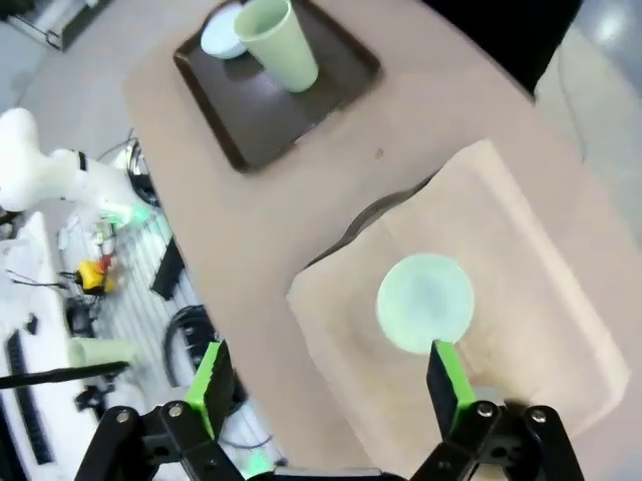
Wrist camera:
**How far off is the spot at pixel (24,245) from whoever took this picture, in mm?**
Approx. 896 mm

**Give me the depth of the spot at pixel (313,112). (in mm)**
Approx. 549 mm

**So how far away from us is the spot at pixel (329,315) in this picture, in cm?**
Approx. 47.6 cm

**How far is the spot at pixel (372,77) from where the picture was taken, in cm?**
Approx. 50.8 cm

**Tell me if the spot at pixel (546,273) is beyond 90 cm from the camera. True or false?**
False

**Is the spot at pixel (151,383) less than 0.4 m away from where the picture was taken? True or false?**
False

